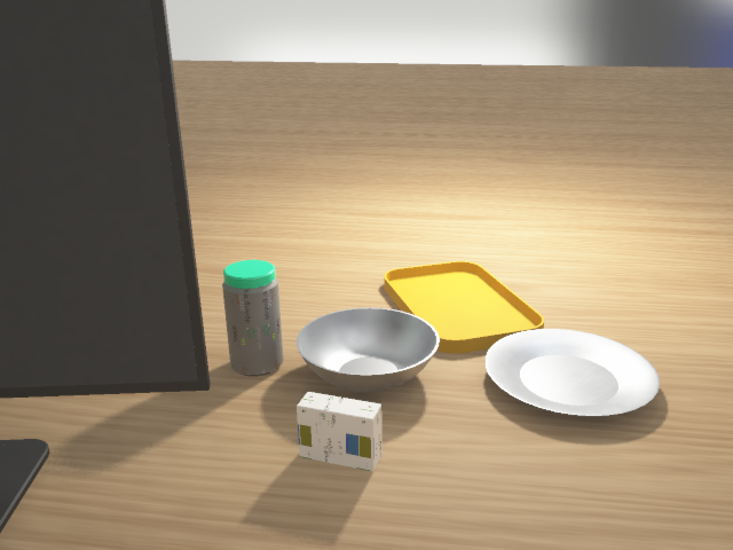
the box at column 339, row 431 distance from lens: 700 millimetres
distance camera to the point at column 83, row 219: 572 millimetres
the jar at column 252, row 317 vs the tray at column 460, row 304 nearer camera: the jar
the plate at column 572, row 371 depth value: 880 millimetres
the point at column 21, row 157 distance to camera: 550 millimetres
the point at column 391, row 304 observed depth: 1093 millimetres
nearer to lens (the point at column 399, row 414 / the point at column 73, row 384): the point at column 73, row 384
